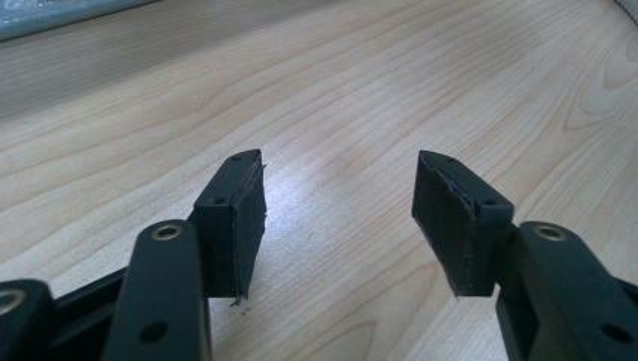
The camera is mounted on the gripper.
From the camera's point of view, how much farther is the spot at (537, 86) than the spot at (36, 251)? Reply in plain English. The gap is 10.6 centimeters.
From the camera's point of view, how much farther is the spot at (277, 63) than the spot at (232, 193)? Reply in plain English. The gap is 9.8 centimeters.
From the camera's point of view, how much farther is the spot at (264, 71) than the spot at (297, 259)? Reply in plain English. The gap is 4.2 centimeters.
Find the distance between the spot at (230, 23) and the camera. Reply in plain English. 18.6 centimeters or so.
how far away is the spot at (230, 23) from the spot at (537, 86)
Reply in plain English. 20.5 centimeters or so.
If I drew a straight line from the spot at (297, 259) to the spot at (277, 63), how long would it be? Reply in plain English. 10.8 centimeters or so.
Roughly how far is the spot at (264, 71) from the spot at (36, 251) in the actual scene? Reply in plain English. 12.5 centimeters
